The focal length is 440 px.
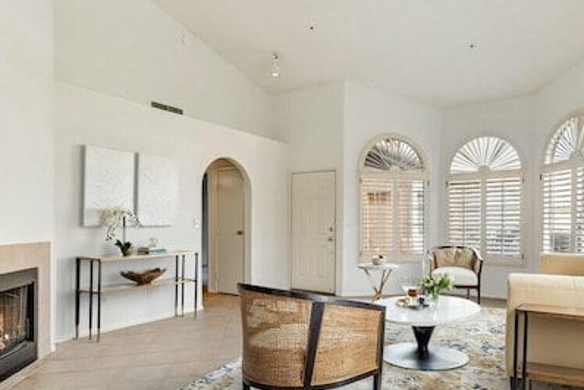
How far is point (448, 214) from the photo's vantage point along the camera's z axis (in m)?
6.97

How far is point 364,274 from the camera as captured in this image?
6.74 meters

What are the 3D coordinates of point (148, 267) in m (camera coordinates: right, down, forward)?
(-1.63, 0.86, 5.50)

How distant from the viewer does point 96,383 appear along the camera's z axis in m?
3.45

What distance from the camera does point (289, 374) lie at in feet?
8.24

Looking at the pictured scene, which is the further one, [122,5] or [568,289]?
[122,5]

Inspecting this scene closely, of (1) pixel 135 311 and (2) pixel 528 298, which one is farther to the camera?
(1) pixel 135 311

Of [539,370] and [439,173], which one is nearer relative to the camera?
[539,370]

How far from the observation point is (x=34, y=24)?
4044 millimetres

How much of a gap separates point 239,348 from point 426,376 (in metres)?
1.79

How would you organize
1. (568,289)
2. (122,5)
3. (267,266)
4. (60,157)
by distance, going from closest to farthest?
(568,289) → (60,157) → (122,5) → (267,266)

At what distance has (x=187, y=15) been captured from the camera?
6.18m

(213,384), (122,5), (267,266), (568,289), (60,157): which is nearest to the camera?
(568,289)

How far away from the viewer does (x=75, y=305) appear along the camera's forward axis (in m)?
4.80

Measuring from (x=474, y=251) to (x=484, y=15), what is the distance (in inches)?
124

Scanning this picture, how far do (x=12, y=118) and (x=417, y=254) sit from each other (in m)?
5.34

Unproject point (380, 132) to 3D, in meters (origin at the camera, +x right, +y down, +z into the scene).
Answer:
(1.42, -0.98, 6.86)

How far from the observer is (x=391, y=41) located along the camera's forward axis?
5.55m

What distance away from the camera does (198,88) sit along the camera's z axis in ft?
21.8

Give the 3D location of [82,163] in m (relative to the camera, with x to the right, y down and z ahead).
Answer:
(-2.06, -0.31, 4.89)

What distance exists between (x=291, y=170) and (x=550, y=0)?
435 centimetres

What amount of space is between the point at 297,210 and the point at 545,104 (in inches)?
160

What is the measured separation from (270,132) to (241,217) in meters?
1.59
